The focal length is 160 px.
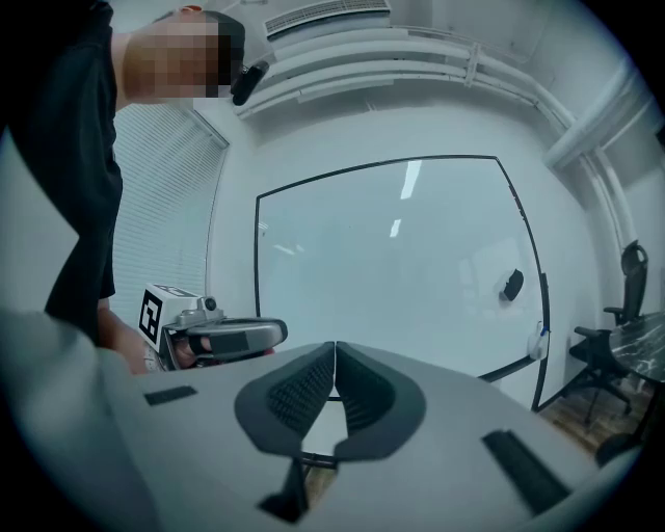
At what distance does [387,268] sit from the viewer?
0.520 meters

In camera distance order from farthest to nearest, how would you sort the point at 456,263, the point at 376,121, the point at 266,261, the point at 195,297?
the point at 376,121 → the point at 266,261 → the point at 456,263 → the point at 195,297

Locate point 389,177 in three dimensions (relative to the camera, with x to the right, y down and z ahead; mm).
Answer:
(218, -354, 567)

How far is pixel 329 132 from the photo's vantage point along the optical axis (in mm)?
1061

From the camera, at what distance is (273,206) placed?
667mm

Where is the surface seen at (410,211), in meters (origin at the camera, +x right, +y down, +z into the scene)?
(0.280, -0.197, 0.529)

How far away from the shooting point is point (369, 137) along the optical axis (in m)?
0.972

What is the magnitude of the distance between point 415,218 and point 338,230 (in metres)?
0.288

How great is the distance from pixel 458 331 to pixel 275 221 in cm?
82.9

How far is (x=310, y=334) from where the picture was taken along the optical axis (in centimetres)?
54.3

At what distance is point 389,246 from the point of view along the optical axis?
52.9 centimetres

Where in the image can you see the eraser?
(510, 285)

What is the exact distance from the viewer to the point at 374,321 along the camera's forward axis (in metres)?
0.502

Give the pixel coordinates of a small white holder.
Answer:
(537, 338)

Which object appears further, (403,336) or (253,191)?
(253,191)

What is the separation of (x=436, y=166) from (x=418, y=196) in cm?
18.9

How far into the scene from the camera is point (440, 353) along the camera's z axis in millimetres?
433

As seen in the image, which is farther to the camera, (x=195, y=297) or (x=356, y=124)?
(x=356, y=124)

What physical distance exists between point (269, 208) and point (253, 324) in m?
0.652
